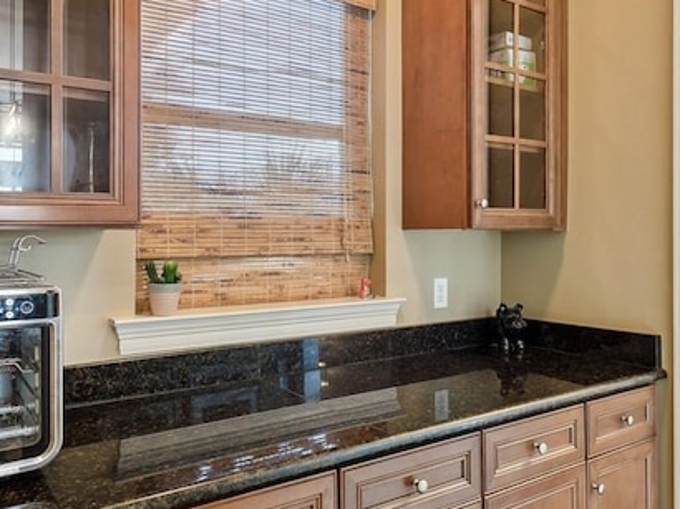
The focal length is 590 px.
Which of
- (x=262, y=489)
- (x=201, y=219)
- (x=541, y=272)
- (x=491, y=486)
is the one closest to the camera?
(x=262, y=489)

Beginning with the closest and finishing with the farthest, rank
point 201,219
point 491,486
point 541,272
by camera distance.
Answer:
point 491,486 < point 201,219 < point 541,272

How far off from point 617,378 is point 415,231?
856 millimetres

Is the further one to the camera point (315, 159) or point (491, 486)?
point (315, 159)

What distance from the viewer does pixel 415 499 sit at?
145cm

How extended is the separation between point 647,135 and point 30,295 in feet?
6.53

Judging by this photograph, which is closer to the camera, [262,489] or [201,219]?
[262,489]

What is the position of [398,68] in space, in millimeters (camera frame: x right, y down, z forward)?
(226, -719, 2243)

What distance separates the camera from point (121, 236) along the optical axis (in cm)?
167

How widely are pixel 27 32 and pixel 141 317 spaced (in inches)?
32.4

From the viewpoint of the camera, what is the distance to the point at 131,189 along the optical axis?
4.39ft

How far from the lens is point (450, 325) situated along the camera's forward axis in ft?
7.92

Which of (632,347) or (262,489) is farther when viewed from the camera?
(632,347)

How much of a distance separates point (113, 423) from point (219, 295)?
1.99 ft

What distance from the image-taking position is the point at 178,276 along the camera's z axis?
5.79 feet

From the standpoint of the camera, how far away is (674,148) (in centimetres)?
198

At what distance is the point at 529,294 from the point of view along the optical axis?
2.50 m

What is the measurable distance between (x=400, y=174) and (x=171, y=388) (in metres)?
1.15

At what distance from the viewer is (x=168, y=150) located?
183 cm

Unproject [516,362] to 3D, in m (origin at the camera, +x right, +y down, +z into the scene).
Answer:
(0.64, 0.39, 2.18)

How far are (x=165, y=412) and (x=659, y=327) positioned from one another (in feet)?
5.40

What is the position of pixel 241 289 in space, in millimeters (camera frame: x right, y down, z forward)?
(-340, 118, 2010)

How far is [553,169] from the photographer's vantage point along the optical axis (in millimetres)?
2275
